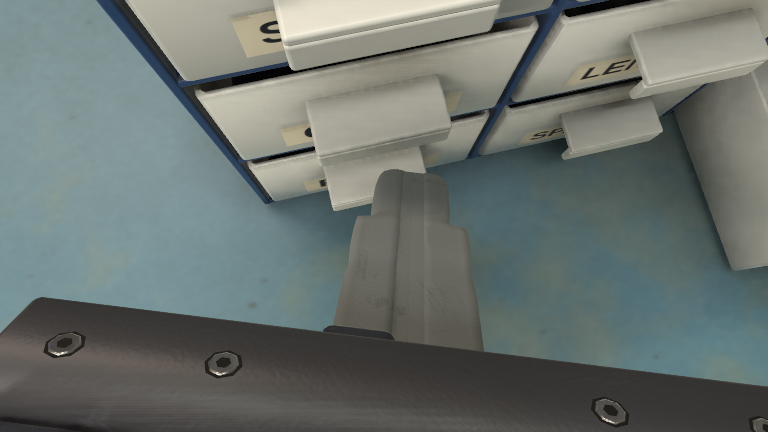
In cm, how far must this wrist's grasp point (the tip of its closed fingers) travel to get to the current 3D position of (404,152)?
5.9

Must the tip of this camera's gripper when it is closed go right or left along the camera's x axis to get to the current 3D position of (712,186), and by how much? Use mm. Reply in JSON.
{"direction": "right", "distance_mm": 145}

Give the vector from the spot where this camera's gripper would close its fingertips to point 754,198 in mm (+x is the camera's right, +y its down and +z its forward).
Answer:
(148, -3, 64)

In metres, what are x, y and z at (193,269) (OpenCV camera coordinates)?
(-0.088, 0.025, 0.249)

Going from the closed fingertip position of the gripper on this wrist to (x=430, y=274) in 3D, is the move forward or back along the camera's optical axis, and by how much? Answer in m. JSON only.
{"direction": "back", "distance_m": 0.050}

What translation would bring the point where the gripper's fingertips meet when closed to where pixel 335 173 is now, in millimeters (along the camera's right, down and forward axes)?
(-27, -12, 52)

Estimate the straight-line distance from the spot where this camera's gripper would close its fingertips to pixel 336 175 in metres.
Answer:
0.060

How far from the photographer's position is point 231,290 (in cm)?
24.7

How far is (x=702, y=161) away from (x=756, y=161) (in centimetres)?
3.3

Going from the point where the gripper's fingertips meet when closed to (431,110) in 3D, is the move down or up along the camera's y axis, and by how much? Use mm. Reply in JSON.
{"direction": "up", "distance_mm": 26}

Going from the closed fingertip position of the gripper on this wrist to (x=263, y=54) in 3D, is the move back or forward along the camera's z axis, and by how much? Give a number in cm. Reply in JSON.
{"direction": "back", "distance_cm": 3.8}

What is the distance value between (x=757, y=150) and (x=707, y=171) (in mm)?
33

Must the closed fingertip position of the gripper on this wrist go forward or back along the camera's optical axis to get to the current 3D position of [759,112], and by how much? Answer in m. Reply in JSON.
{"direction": "forward", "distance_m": 0.051}

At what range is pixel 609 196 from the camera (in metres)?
0.261

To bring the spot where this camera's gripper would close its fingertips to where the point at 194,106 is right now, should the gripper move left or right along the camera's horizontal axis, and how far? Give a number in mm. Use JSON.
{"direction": "left", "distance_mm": 59}

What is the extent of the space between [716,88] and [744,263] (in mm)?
79

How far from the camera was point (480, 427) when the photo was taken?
66 millimetres

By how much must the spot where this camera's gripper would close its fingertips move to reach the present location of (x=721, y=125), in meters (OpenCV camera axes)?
(0.140, -0.035, 0.073)

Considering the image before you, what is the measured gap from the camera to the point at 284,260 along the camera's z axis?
9.88 inches

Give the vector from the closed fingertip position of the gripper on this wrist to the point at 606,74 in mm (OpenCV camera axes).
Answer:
(71, -45, 28)
